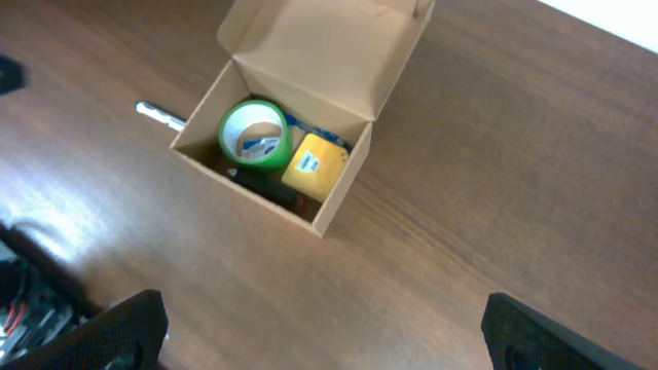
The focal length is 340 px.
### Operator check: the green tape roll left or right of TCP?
Confirmed: left.

